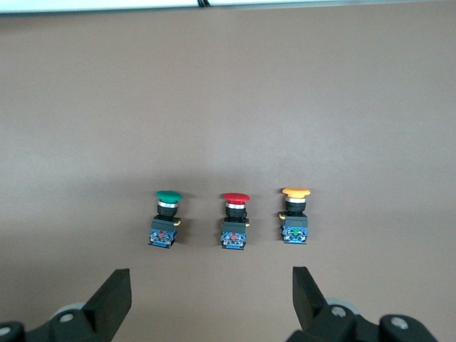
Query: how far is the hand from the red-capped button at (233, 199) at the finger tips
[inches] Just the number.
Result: 8.9
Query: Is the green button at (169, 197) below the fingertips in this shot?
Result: no
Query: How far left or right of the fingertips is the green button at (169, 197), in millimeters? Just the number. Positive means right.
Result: -71
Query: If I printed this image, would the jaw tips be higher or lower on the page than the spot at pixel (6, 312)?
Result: higher
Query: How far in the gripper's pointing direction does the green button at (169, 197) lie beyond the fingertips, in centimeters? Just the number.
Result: 22.8
